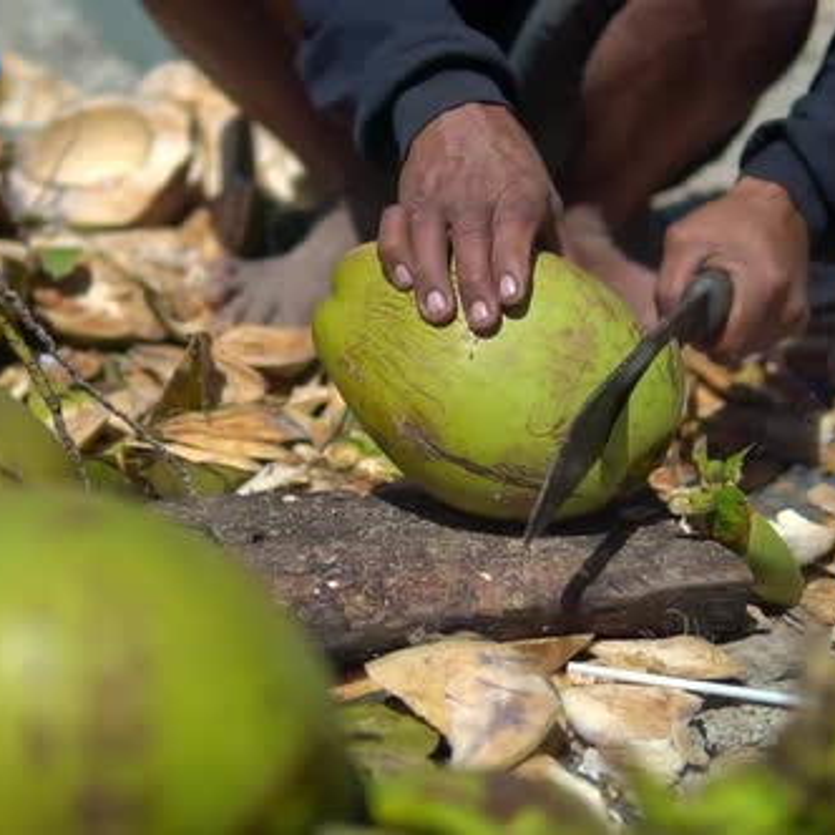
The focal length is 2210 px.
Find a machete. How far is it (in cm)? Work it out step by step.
Position in the image: (619, 386)
Edges: (526, 544), (723, 272)
Size in the image = √((723 - 526)² + (544 - 272)²) = 336 px
Physical size ≈ 20.0 cm
Depth = focal length · physical size / size in the image = 2210 · 20.0 / 336 = 131.5 cm
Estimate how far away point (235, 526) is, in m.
1.401
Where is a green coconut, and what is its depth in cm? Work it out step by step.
Position in the image: (494, 388)
Edges: (315, 345), (675, 428)
Size in the image = √((675 - 315)² + (428 - 345)²) = 369 px
Physical size ≈ 22.9 cm
Depth = focal length · physical size / size in the image = 2210 · 22.9 / 369 = 137.2 cm
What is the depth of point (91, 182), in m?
2.036
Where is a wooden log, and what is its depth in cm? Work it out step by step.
Position in the image: (469, 572)
Edges: (157, 506), (750, 592)
Size in the image = √((750 - 157)² + (592 - 506)²) = 599 px
Physical size ≈ 37.4 cm
Depth = focal length · physical size / size in the image = 2210 · 37.4 / 599 = 138.0 cm
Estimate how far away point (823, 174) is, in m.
1.658
